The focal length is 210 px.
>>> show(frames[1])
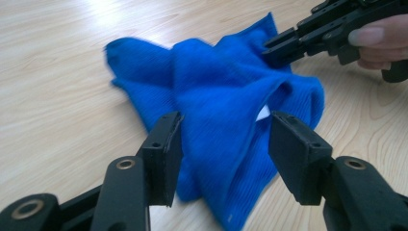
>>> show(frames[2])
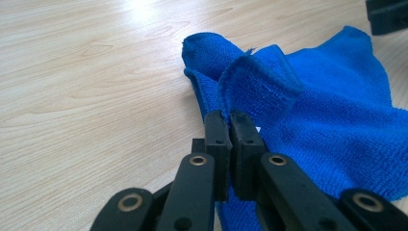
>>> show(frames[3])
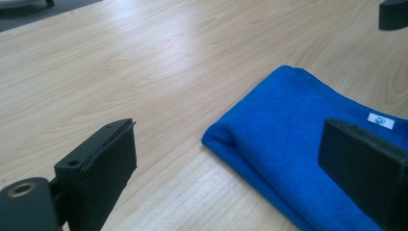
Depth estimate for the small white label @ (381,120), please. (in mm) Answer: 211
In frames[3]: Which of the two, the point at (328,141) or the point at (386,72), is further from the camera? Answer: point at (386,72)
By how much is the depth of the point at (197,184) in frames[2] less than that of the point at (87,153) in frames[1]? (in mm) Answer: 97
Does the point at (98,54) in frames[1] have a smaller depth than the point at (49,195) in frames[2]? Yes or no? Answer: no
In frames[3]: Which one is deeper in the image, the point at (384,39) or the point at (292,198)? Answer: point at (384,39)
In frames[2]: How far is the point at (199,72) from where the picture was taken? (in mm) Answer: 174
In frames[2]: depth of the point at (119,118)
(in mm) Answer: 164
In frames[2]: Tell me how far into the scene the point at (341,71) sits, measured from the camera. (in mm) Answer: 208
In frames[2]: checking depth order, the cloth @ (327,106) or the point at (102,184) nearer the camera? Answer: point at (102,184)
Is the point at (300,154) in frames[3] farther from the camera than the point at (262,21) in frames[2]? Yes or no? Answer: no
